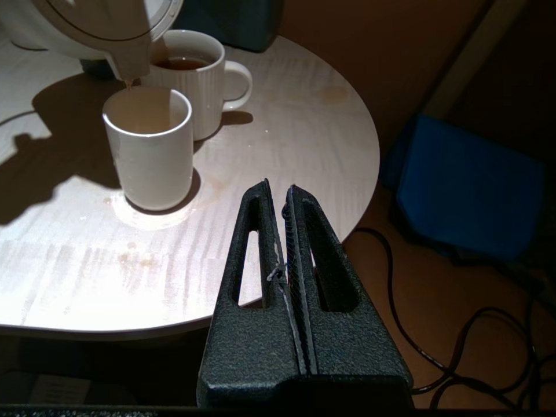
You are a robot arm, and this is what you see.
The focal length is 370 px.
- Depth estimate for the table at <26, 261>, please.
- Roughly 31.1 cm.
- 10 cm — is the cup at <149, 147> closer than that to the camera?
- No.
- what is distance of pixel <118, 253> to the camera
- Roughly 33.0 cm.
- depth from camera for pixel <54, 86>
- Roughly 48.3 cm.
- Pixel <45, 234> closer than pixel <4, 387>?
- Yes.
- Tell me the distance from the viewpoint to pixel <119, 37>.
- Roughly 26.8 cm.
